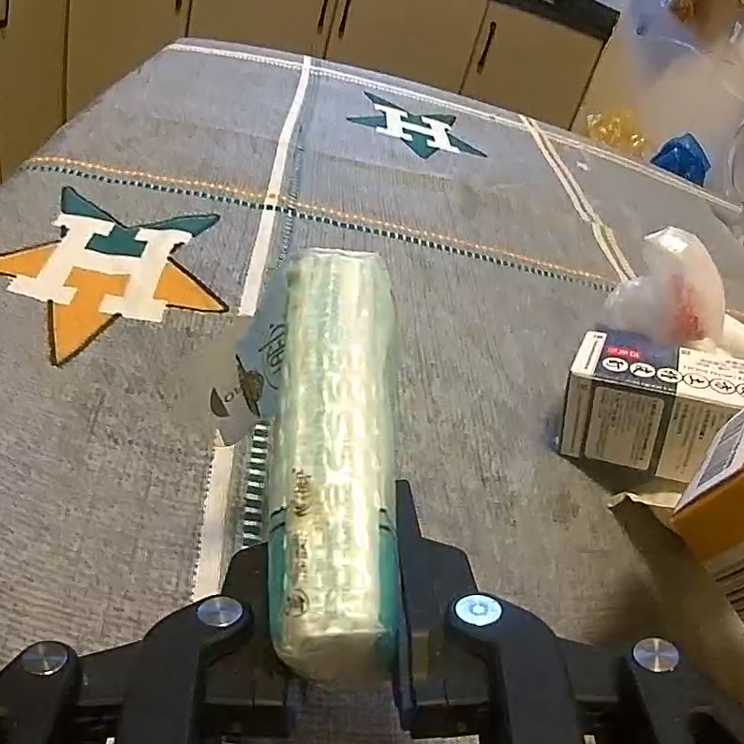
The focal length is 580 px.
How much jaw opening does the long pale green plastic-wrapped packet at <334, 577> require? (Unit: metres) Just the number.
0.018
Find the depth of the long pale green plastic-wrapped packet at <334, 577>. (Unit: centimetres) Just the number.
7.0
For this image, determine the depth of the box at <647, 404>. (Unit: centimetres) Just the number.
17.1
